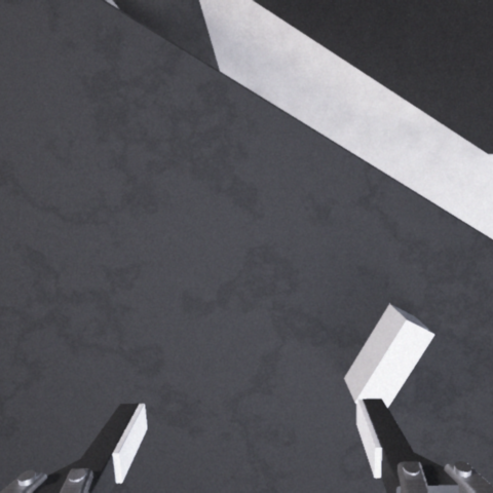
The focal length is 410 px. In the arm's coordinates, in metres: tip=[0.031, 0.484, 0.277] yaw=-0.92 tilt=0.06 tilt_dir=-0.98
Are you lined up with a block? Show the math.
Block: at (388, 355)
Going straight down, the gripper lands at: (248, 258)
Error right in the picture: about 0.134 m
Error up in the picture: about -0.092 m
Picture right, in the arm's axes = (cos(yaw), sin(yaw)) = (cos(-0.92), sin(-0.92)) = (0.606, -0.796)
Picture up, in the arm's axes = (-sin(yaw), cos(yaw)) = (0.796, 0.606)
Move = error right * picture right + error up * picture up = 0.134 * (0.606, -0.796) + (-0.092) * (0.796, 0.606) = (0.008, -0.162) m
Target = tip + move = (0.031, 0.484) + (0.008, -0.162) = (0.039, 0.322) m
Length of the move = sqrt(0.008^2 + (-0.162)^2) = 0.162 m
Lined up (within 0.02 m)? 0.162 >= 0.02, so no
